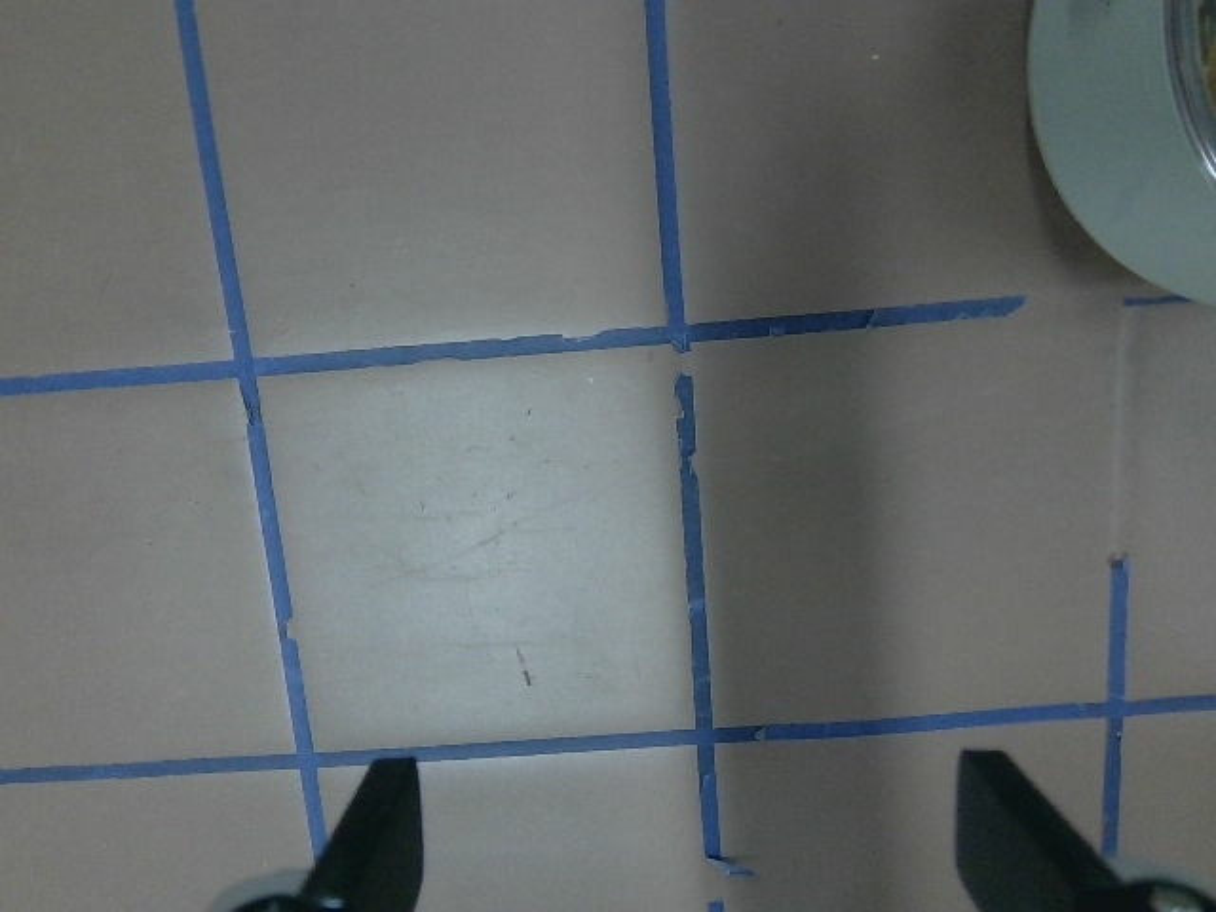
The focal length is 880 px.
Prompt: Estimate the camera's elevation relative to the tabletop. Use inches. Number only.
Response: 19

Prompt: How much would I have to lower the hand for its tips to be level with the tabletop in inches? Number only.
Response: 13

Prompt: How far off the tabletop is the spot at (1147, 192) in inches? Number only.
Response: 3

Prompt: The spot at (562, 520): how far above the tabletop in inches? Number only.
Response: 0

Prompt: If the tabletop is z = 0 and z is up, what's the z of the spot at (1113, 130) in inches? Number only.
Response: 3

